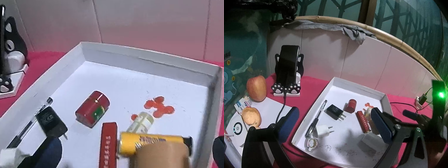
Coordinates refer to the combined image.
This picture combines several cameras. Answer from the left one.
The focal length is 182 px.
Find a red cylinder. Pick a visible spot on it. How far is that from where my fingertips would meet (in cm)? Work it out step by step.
Where the fingertips would meet: pixel (138, 133), depth ≈ 12.9 cm
Red cylinder: pixel (93, 109), depth ≈ 21.8 cm
Ahead = object depth - fingertip depth = 21.8 - 12.9 = 8.9 cm
Right of the fingertips ≈ -5.4 cm
Down from the fingertips ≈ -0.5 cm
Straight-line distance = √(ahead² + right² + down²) = √(8.9² + (-5.4)² + (-0.5)²) = 10.4 cm
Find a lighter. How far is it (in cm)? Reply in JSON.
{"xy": [108, 154], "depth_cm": 18.3}
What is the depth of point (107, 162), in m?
0.176
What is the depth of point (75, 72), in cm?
31.9
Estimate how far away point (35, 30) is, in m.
0.352
